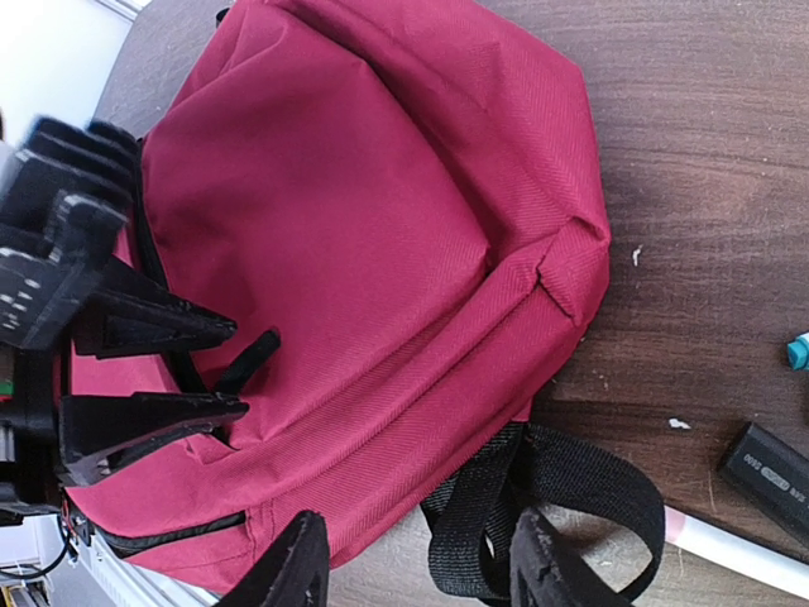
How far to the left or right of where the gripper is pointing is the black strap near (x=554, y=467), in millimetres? Right 47 mm
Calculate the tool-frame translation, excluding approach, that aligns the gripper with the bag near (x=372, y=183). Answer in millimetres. Left 17 mm; up 63 mm
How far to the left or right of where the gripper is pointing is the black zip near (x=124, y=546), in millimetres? Left 176 mm
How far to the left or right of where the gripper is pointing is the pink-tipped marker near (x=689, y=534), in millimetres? Right 104 mm
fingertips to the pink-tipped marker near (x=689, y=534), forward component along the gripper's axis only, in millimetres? 14 mm
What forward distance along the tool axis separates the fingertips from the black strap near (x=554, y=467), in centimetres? 3.6 cm
